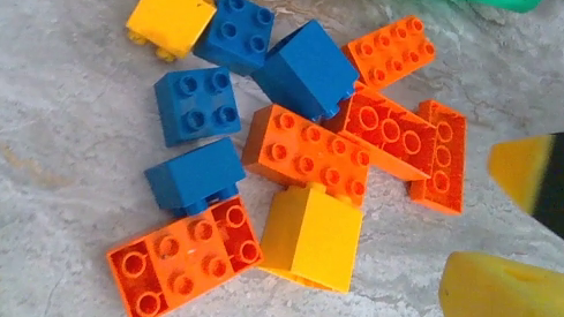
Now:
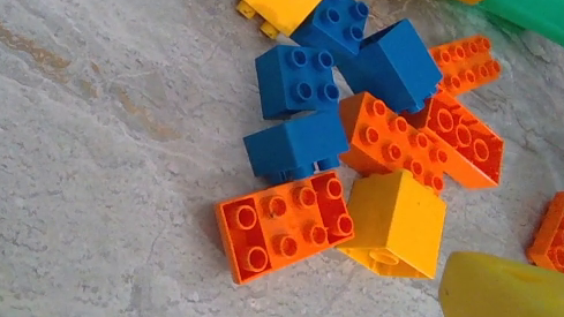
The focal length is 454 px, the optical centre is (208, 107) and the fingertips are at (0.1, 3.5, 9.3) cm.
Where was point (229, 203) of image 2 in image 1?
[117, 250]
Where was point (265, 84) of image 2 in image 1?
[164, 112]
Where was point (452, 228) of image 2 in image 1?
[389, 223]
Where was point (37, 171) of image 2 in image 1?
out of view
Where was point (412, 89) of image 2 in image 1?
[320, 96]
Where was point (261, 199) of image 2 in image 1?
[152, 241]
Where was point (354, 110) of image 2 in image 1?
[264, 124]
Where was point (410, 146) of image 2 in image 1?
[326, 154]
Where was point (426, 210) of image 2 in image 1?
[337, 223]
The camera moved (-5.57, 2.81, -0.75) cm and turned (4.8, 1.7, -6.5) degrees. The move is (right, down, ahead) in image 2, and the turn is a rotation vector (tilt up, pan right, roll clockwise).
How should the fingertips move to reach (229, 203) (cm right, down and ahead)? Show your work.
Same point in image 1: (117, 250)
Lens distortion: small
With the camera's turn undone = (117, 250) rotated by (-4.8, -1.7, 6.5) degrees = (82, 282)
Shift in x = 82 - 229 = -147 px
Pixels from centre = 82 - 208 = -126 px
Depth = (focal length * move right - pixels from centre * move ahead) / shift = (454 * (-5.57) - (-126) * (-0.75)) / (-147) = (-2528.78 - 94.5) / (-147) = -2623.28 / (-147) = 17.8 cm
Right of the camera = (x - centre x) * depth / focal length = (229 - 208) * 17.8 / 454 = 0.8 cm
Down from the camera = (y - centre y) * depth / focal length = (203 - 107) * 17.8 / 454 = 3.8 cm
Offset = (right, down, depth) - fingertips = (0.8, 3.8, 17.8) - (0.1, 3.5, 9.3) = (0.7, 0.3, 8.5) cm
Is that point where the fingertips would close? no
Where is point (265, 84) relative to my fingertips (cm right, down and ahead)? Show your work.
Same point in image 1: (164, 112)
Lens distortion: small
With the camera's turn undone = (164, 112) rotated by (-4.8, -1.7, 6.5) degrees = (148, 144)
Shift in x = 148 - 265 = -117 px
Pixels from centre = 148 - 208 = -60 px
Depth = (focal length * move right - pixels from centre * move ahead) / shift = (454 * (-5.57) - (-60) * (-0.75)) / (-117) = (-2528.78 - 45) / (-117) = -2573.78 / (-117) = 22.0 cm
Right of the camera = (x - centre x) * depth / focal length = (265 - 208) * 22.0 / 454 = 2.8 cm
Down from the camera = (y - centre y) * depth / focal length = (84 - 107) * 22.0 / 454 = -1.1 cm
Offset = (right, down, depth) - fingertips = (2.8, -1.1, 22.0) - (0.1, 3.5, 9.3) = (2.7, -4.6, 12.7) cm
Is that point where the fingertips would close? no
